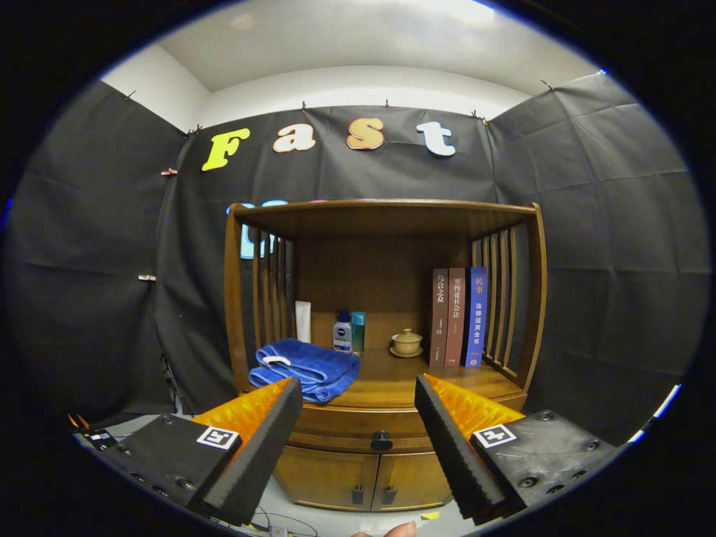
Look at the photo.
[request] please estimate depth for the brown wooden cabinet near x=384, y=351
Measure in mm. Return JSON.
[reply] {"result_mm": 651}
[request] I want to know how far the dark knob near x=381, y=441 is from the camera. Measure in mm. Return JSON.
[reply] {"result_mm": 314}
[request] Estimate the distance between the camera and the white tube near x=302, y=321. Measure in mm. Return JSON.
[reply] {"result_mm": 636}
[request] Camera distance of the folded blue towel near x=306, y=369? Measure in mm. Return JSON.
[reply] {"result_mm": 404}
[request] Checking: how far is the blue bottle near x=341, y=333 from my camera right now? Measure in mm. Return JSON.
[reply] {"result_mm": 652}
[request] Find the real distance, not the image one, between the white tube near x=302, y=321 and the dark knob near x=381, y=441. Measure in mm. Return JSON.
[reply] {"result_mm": 413}
